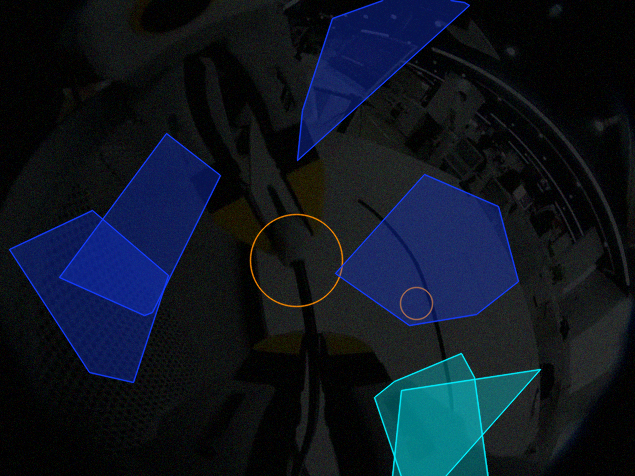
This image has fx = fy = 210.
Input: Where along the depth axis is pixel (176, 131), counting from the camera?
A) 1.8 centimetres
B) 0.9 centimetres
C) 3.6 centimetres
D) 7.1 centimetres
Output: D
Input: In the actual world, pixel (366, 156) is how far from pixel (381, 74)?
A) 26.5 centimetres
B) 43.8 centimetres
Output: A
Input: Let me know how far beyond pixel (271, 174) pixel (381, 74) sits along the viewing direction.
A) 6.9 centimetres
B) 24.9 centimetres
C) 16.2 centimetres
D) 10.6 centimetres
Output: A
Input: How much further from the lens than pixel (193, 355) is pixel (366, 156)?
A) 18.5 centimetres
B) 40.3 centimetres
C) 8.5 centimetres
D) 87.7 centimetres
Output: B
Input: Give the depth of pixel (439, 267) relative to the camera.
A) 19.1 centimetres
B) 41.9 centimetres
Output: B
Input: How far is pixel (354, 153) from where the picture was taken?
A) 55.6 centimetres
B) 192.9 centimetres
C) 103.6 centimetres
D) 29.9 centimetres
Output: A
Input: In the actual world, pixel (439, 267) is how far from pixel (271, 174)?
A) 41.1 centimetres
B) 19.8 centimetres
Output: A
